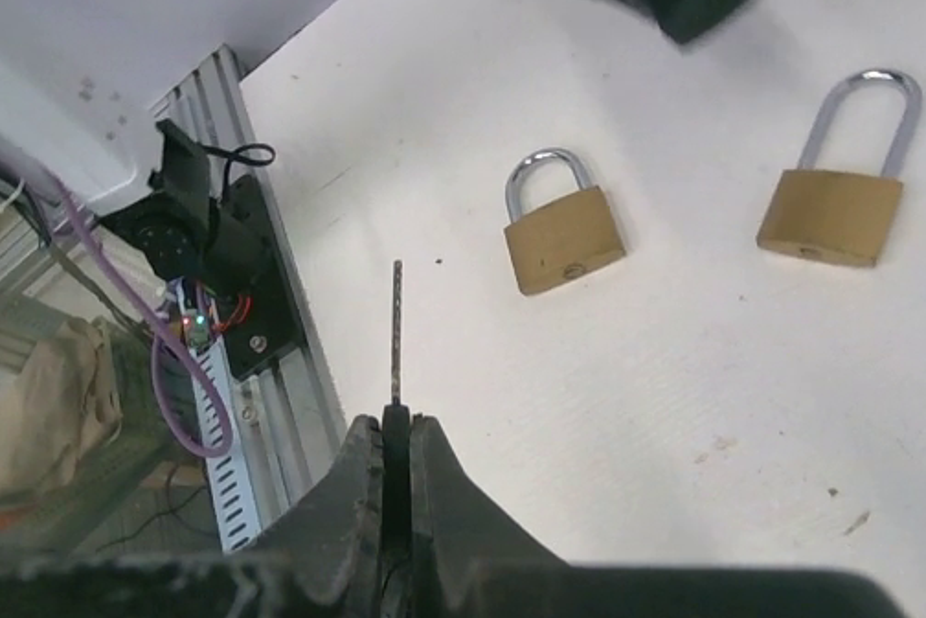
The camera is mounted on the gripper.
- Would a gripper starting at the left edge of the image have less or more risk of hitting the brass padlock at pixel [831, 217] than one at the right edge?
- less
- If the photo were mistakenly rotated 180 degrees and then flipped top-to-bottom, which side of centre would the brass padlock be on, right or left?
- left
